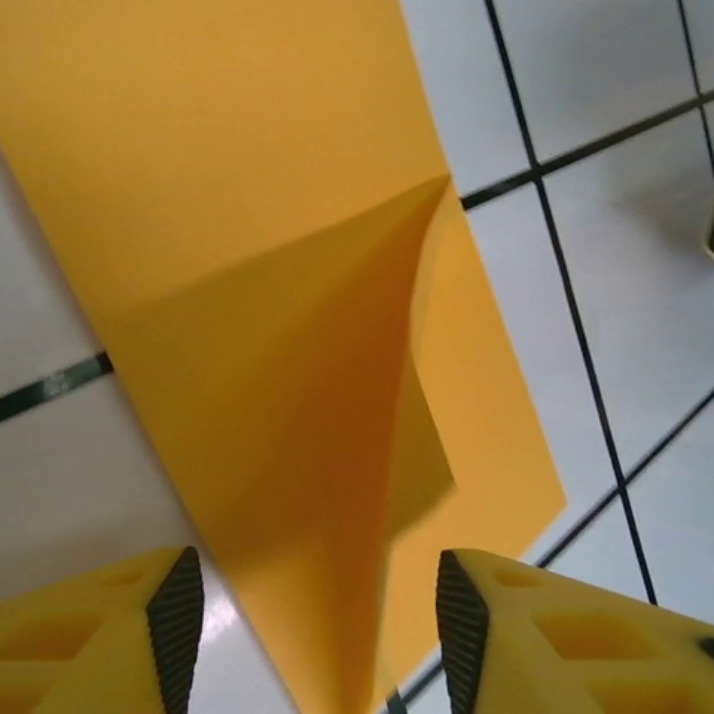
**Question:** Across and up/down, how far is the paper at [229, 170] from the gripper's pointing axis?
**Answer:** 0.017 m left / 0.055 m up

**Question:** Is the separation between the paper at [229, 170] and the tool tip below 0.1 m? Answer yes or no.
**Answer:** yes

